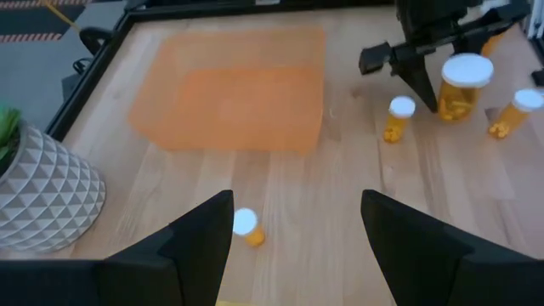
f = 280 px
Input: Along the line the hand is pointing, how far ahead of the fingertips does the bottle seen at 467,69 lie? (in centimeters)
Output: 20.3
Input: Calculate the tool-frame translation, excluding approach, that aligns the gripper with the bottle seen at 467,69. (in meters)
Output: right by 0.192 and up by 0.043
